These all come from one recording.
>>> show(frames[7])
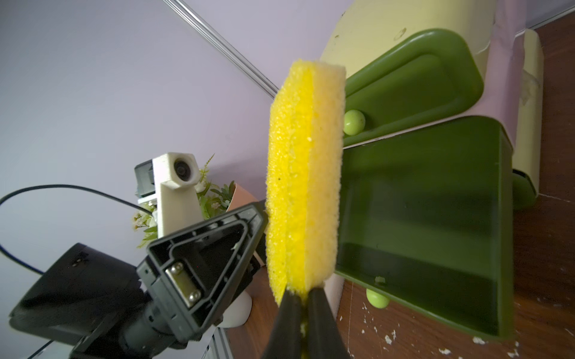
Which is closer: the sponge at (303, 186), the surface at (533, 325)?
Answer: The sponge at (303, 186).
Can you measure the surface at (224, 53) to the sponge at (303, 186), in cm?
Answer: 77.9 cm.
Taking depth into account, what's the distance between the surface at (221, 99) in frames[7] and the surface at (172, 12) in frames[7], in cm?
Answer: 27.0 cm.
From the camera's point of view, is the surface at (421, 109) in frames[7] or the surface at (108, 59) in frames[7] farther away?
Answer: The surface at (108, 59) in frames[7].
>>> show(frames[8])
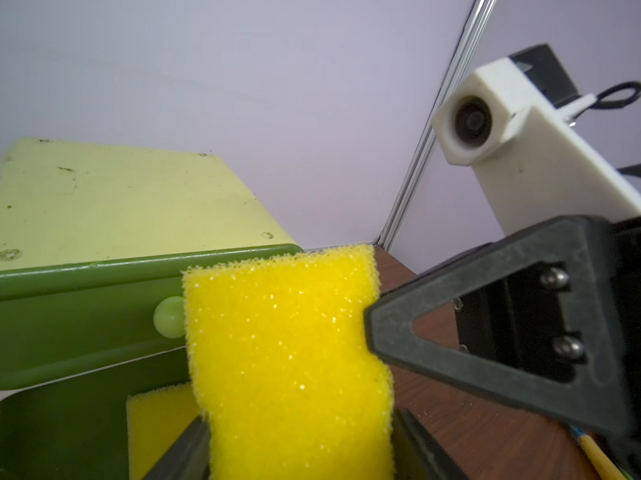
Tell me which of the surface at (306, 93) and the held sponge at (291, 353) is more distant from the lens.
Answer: The surface at (306, 93).
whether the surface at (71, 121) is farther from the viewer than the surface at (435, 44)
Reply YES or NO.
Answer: NO.
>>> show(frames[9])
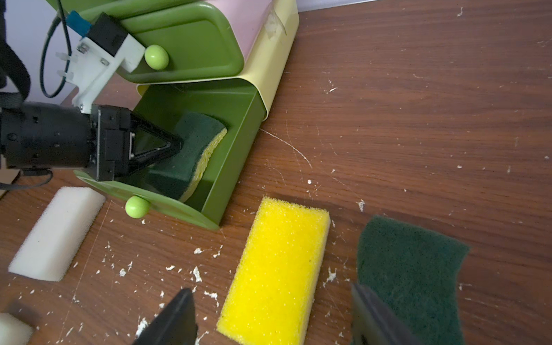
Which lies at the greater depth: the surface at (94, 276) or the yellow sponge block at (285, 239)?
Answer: The surface at (94, 276).
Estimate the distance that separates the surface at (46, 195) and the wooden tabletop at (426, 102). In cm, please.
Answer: 61.9 cm.
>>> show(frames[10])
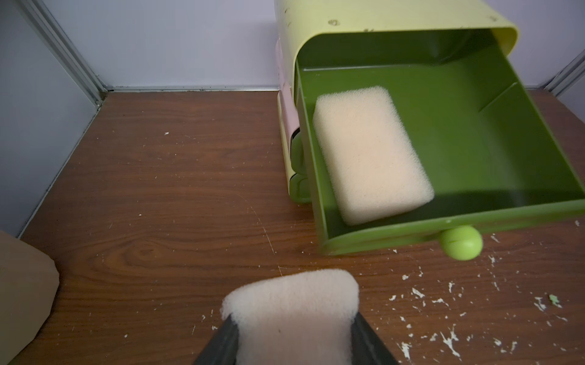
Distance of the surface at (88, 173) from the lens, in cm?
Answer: 35.7 cm.
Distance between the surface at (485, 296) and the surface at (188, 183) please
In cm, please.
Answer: 47.8 cm.
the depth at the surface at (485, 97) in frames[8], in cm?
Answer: 12.3 cm.
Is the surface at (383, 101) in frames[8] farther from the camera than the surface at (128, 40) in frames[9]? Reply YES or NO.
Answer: YES.
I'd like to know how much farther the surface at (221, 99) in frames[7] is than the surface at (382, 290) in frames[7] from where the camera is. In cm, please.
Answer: 52.6 cm.
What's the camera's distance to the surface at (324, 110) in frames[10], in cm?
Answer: 17.7 cm.
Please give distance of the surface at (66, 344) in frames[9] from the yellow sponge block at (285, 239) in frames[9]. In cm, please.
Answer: 27.1 cm.
